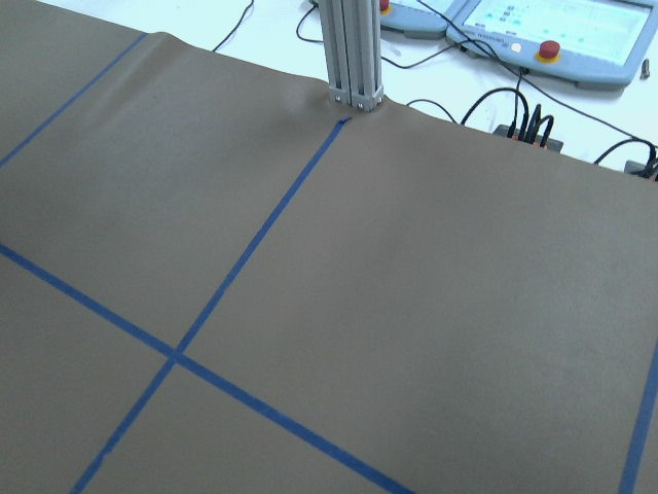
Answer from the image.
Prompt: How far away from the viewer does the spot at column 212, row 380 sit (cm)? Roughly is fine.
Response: I'd estimate 45 centimetres.

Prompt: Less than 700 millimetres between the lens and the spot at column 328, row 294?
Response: Yes

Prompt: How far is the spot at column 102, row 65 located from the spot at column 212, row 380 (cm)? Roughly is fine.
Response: I get 56 centimetres.

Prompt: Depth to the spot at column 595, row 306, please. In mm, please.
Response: It's 445 millimetres away.

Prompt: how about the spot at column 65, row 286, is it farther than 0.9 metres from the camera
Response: No

